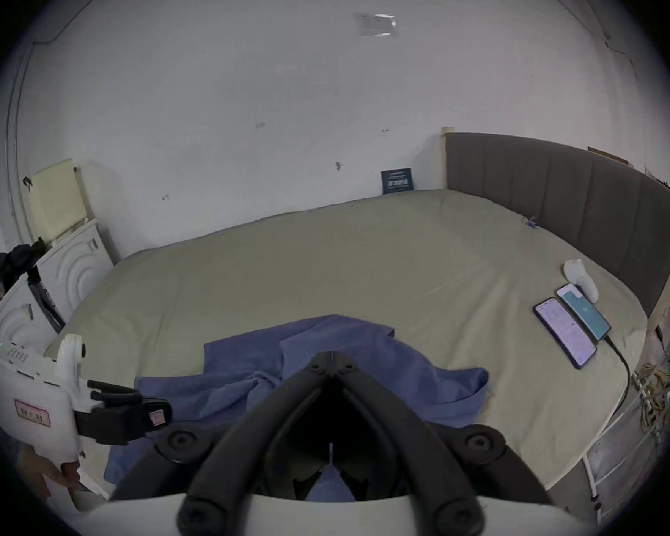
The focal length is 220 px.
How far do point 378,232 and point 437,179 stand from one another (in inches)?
29.13

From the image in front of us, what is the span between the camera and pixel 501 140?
547mm

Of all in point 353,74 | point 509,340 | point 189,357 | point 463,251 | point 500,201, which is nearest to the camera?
point 509,340

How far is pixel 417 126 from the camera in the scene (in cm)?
92.9

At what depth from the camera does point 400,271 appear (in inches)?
18.82

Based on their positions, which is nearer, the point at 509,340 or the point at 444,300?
the point at 509,340

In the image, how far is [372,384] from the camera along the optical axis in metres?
0.078

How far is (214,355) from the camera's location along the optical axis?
334mm

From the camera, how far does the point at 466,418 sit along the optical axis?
19.2 centimetres

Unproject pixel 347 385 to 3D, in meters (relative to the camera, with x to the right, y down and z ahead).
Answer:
(0.005, 0.047, 0.079)

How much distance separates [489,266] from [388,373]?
0.363 metres

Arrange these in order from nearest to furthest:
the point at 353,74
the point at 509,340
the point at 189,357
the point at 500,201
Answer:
the point at 509,340
the point at 189,357
the point at 500,201
the point at 353,74

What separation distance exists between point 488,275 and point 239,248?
2.558ft

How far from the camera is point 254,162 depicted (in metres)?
0.930

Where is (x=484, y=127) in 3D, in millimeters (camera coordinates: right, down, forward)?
(936, -860, 933)

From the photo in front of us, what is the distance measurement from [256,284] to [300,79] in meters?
0.959

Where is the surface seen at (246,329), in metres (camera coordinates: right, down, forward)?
(-0.175, 0.123, 0.393)

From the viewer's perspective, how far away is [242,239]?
828 mm

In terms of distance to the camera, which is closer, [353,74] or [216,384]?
[216,384]

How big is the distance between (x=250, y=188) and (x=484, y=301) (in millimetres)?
1070

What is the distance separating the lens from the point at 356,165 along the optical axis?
1013 millimetres

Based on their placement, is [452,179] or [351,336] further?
[452,179]

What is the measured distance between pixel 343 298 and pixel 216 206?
0.945 m
